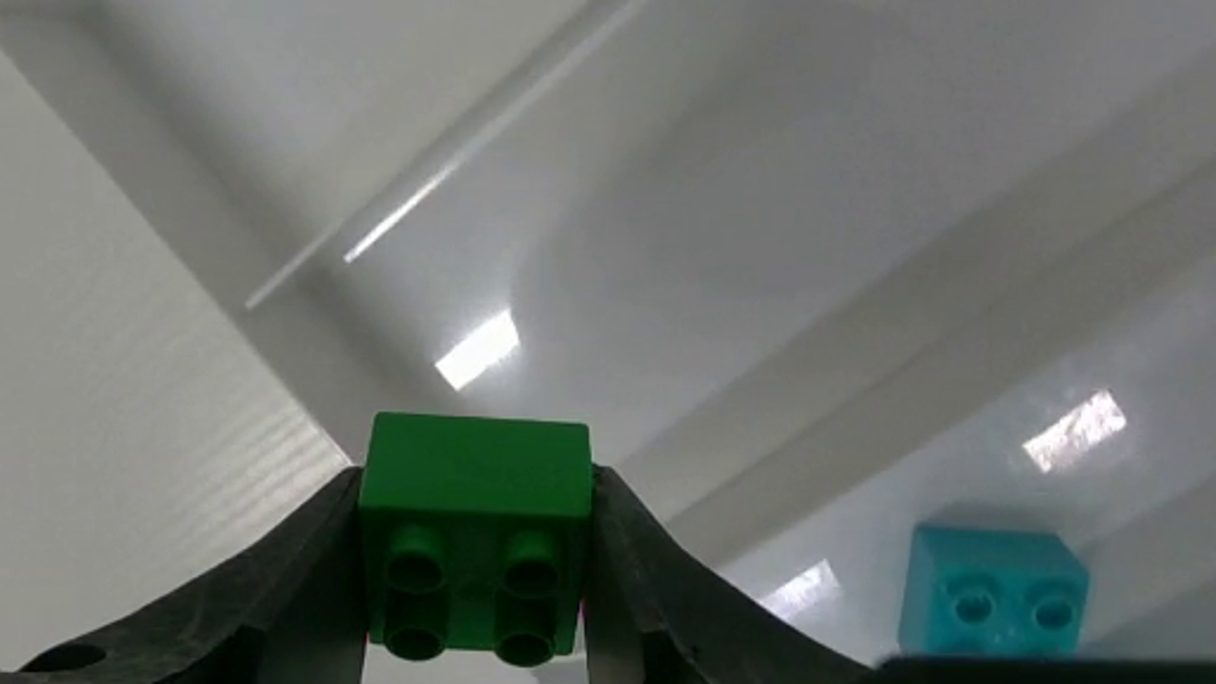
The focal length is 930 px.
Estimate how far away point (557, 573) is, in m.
0.124
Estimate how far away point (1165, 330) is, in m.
0.194
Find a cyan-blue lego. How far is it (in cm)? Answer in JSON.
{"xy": [990, 592], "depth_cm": 19.5}
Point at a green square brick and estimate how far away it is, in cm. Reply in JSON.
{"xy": [474, 502], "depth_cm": 12.4}
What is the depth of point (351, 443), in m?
0.197
